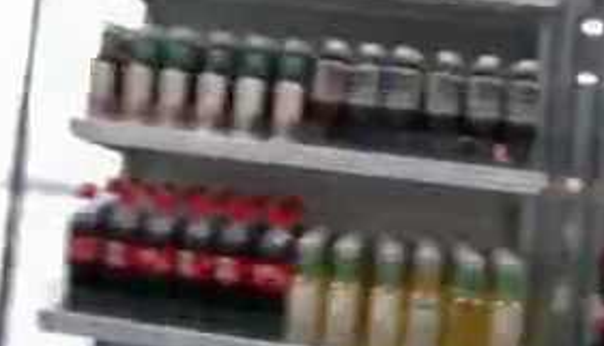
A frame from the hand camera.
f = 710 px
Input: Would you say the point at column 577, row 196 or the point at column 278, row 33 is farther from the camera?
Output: The point at column 278, row 33
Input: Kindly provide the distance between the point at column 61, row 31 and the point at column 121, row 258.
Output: 0.48 m
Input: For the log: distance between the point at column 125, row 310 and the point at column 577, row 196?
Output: 0.81 m
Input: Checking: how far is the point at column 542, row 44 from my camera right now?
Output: 1.35 m
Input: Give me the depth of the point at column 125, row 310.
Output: 1.30 m
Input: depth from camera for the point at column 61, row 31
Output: 1.44 m
